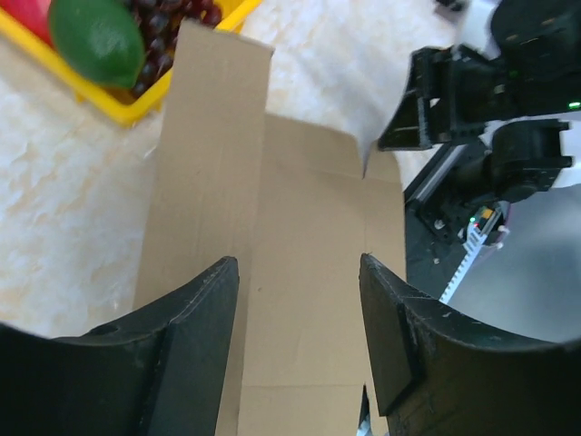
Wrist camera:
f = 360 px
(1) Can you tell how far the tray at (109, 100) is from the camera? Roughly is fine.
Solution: 31 cm
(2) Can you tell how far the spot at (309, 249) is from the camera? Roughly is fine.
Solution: 42 cm
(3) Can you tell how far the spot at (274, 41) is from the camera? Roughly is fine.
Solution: 46 cm
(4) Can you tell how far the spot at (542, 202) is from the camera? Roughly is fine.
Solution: 61 cm
